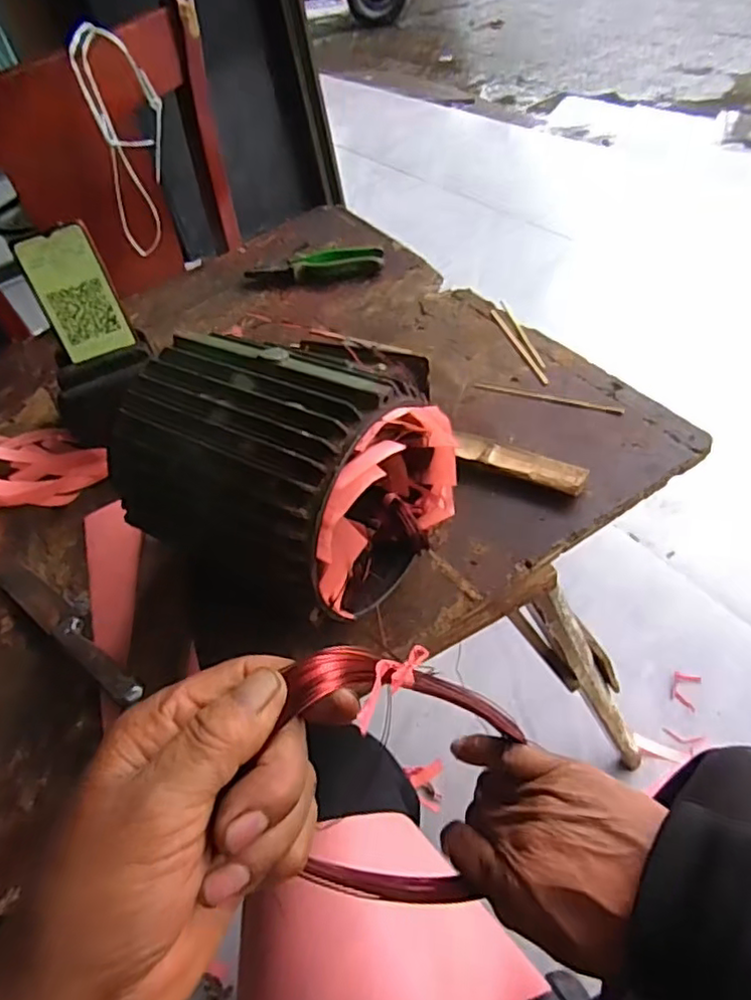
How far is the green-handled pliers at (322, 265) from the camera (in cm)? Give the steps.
Opposite edges: (244, 277), (384, 256)
True size across the line of sight ≈ 19.4 cm
Size in the image = sqrt((384 - 244)^2 + (277 - 256)^2) = 142 px
Focal length ≈ 630 px
Distance from the camera = focal length * true size / size in the image = 630 * 19.4 / 142 = 86.1 cm
